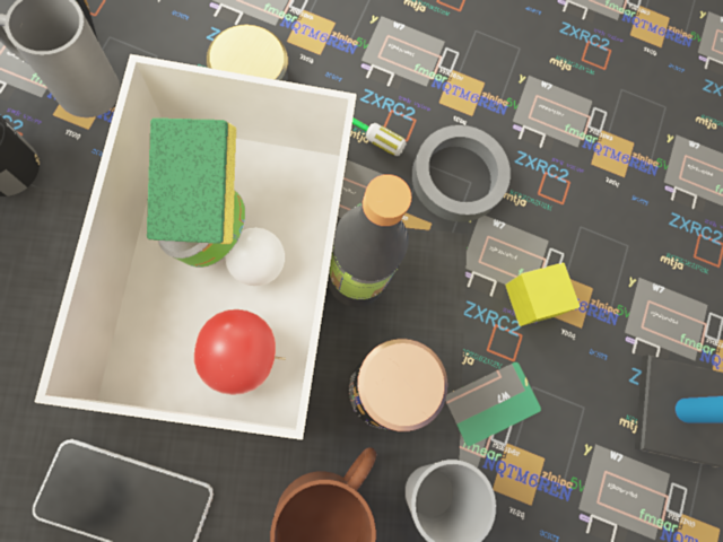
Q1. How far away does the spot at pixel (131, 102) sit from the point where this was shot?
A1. 51.7 centimetres.

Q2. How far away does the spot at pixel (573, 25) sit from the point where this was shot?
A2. 71.2 centimetres.

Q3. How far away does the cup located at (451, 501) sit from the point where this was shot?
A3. 55.7 centimetres.

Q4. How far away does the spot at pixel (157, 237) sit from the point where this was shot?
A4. 49.5 centimetres.

